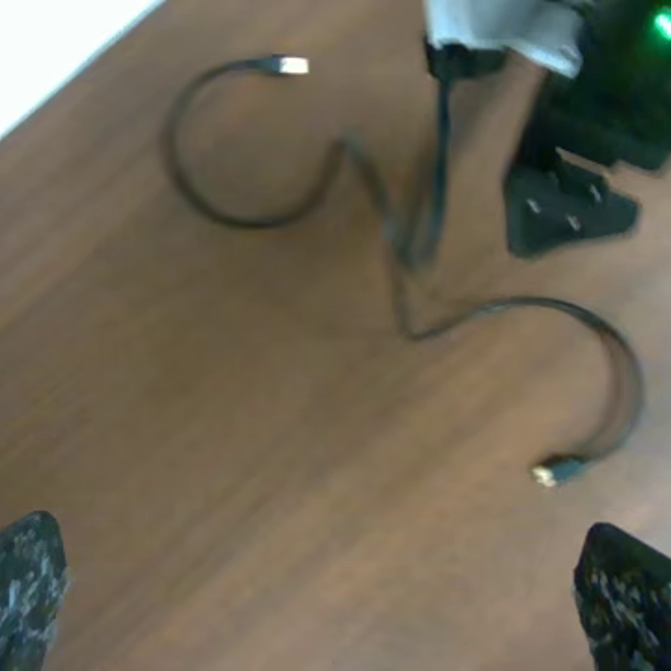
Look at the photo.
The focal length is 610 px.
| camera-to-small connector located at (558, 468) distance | 43.2 cm |
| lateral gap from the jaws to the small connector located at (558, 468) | 16.1 cm right |
